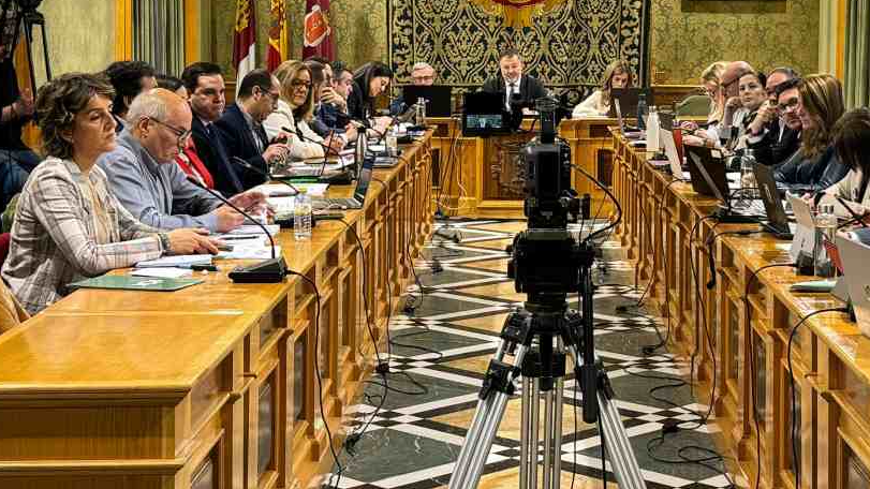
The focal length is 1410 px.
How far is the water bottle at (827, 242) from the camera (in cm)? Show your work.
Opposite edges: (823, 195), (826, 275)
Actual size across the line of sight ~ 23.0 cm
Size in pixels = sqrt((826 - 823)**2 + (275 - 195)**2) = 80 px
Depth = focal length * actual size / size in pixels = 1410 * 23.0 / 80 = 405.4 cm
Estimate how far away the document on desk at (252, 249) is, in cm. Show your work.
Opposite edges: (218, 254), (279, 253)
Actual size across the line of sight ~ 19.5 cm
Size in pixels = sqrt((279 - 218)**2 + (254 - 253)**2) = 61 px
Depth = focal length * actual size / size in pixels = 1410 * 19.5 / 61 = 450.7 cm
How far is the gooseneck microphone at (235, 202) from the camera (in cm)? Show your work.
Opposite edges: (197, 156), (254, 282)
Actual size across the line of sight ~ 38.4 cm
Size in pixels = sqrt((254 - 197)**2 + (282 - 156)**2) = 138 px
Depth = focal length * actual size / size in pixels = 1410 * 38.4 / 138 = 392.3 cm
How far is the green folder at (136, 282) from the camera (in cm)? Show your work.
Opposite edges: (84, 279), (197, 284)
Actual size across the line of sight ~ 30.3 cm
Size in pixels = sqrt((197 - 84)**2 + (284 - 279)**2) = 113 px
Depth = focal length * actual size / size in pixels = 1410 * 30.3 / 113 = 378.1 cm
